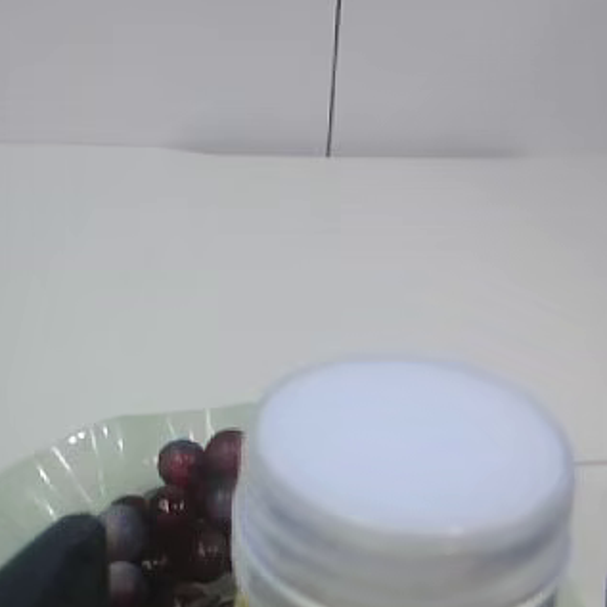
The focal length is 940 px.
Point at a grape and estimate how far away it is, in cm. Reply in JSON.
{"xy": [180, 458], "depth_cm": 34.0}
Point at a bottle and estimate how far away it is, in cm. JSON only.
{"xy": [403, 496], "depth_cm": 9.8}
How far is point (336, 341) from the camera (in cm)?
58.3
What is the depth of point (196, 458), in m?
0.34
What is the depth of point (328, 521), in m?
0.10
